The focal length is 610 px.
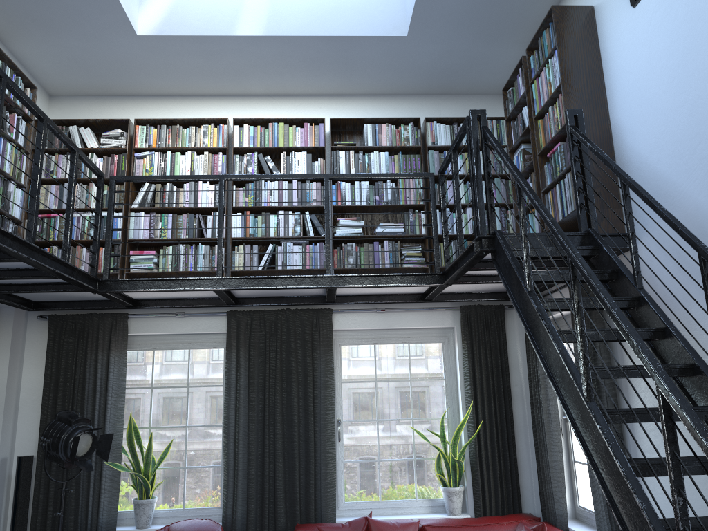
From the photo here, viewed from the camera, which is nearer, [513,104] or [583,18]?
[583,18]

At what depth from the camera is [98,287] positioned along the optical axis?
4614 millimetres

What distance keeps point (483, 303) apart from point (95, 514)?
374 centimetres

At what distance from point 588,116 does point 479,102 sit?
90.6 inches

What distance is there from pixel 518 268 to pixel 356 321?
256cm

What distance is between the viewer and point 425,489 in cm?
538

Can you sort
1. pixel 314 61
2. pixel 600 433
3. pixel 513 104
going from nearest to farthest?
pixel 600 433 → pixel 513 104 → pixel 314 61

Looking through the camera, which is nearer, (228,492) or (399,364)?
(228,492)

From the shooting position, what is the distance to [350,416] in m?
5.51

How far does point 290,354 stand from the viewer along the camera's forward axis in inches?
211

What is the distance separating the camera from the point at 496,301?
18.6 feet

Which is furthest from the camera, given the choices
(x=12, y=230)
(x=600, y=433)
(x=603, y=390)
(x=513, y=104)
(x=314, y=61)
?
(x=314, y=61)

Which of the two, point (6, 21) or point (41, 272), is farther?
point (6, 21)

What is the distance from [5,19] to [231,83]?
6.20 feet

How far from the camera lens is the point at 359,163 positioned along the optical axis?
18.6 ft

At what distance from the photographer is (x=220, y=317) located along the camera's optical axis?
5520mm

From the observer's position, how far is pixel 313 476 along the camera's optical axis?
5.10 m

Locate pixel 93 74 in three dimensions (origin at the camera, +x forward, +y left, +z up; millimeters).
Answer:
(5587, 2374, 1519)

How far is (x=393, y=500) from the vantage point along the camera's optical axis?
17.5 feet

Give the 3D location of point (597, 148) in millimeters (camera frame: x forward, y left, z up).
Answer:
(3528, -1399, 529)

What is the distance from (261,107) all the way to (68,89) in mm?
1827

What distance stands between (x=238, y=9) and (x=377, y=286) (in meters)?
2.59

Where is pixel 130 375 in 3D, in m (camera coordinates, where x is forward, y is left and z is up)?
(5.50, 2.01, -1.20)
